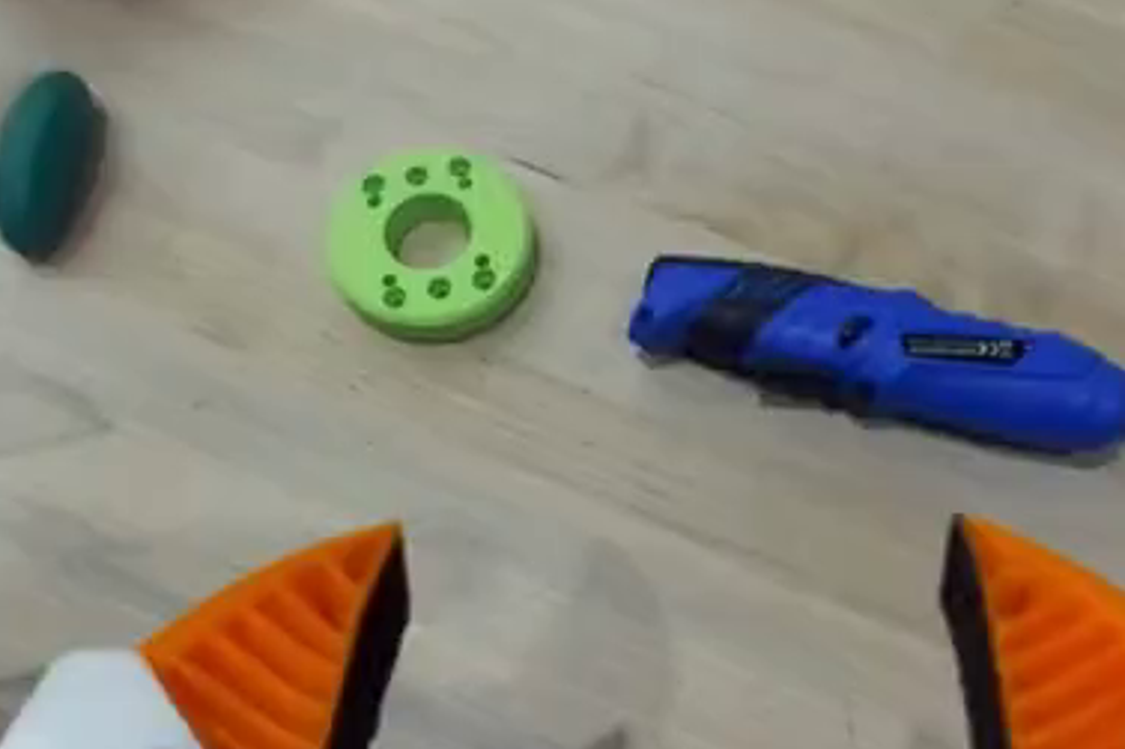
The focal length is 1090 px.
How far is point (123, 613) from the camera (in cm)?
44.0
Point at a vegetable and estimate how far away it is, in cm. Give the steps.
Pixel: (49, 165)
Endpoints: (19, 254), (72, 73)
Size in the image = √((72 − 19)² + (254 − 73)²) = 189 px
Physical size ≈ 8.8 cm
Depth = focal length × physical size / size in the image = 1090 × 8.8 / 189 = 50.8 cm
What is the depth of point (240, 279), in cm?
48.7
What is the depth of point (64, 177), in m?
0.483
